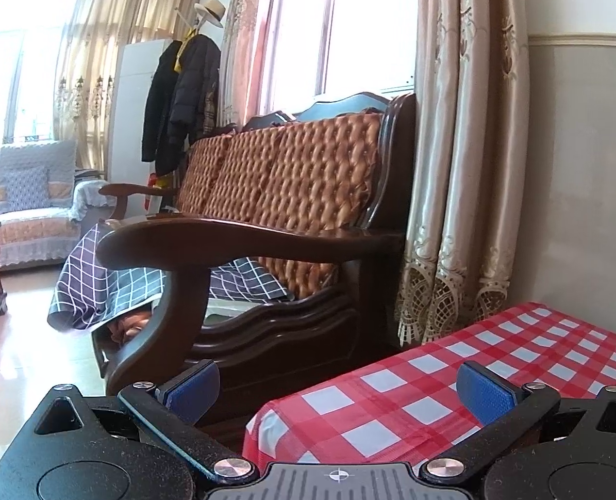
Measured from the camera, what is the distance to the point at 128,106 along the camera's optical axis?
2.372 metres

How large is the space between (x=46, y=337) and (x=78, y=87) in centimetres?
225.3

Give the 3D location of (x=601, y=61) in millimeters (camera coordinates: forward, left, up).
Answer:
(431, -522, 365)

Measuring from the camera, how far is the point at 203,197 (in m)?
1.541

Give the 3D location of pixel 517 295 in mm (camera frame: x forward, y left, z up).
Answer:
(612, -402, -82)

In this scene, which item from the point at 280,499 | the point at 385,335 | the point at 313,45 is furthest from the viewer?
the point at 313,45

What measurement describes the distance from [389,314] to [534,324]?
32.3 centimetres

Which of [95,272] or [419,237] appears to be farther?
[95,272]

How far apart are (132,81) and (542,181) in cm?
278.4

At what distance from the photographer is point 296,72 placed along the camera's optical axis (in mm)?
1422

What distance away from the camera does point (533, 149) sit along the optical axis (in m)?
0.577

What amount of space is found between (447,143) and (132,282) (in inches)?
27.14

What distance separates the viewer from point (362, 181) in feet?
2.462

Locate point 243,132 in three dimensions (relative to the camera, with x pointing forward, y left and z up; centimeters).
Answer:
(144.5, 27.3, 49.0)

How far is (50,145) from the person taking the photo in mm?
2165

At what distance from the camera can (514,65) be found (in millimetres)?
513

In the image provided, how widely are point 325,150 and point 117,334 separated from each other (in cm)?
63.5

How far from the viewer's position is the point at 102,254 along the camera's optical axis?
1.359 feet

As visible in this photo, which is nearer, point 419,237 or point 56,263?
point 419,237

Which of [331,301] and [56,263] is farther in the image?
[56,263]

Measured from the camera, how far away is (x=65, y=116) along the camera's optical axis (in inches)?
93.58

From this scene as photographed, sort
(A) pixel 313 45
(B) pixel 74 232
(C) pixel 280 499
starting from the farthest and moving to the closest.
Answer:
(B) pixel 74 232 > (A) pixel 313 45 > (C) pixel 280 499

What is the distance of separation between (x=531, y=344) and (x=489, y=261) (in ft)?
0.781
